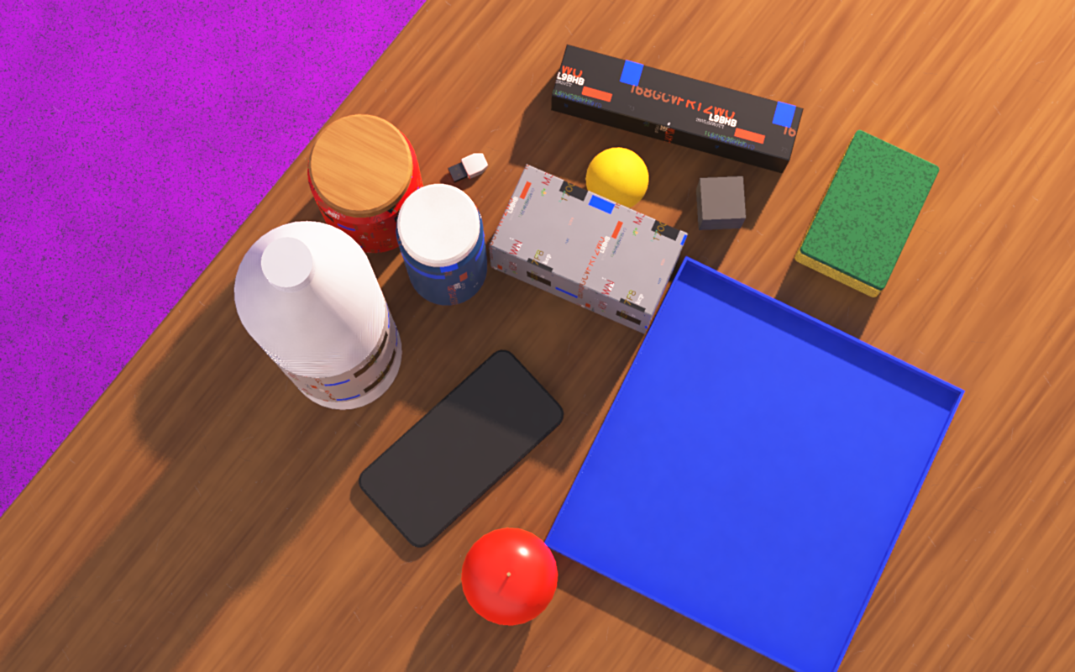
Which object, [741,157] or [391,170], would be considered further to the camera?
[741,157]

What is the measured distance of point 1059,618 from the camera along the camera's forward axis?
4.165ft

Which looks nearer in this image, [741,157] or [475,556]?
[475,556]

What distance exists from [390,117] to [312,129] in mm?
714

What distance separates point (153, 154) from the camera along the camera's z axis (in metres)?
2.024

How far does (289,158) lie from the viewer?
2024 millimetres

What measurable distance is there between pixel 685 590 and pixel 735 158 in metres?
0.334

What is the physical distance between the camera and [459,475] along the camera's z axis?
127.8cm

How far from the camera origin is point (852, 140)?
4.268ft

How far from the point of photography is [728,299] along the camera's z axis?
130.8cm

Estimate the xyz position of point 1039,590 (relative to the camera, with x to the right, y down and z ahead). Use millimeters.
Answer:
(373, 189, 1273)

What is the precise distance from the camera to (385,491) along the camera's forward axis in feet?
4.186

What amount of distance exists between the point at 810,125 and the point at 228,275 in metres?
0.466

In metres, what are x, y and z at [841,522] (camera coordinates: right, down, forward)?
(0.227, 0.139, 1.278)

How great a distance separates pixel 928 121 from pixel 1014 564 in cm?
34.7

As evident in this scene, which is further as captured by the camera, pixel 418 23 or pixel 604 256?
pixel 418 23

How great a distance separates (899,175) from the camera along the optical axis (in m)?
1.296
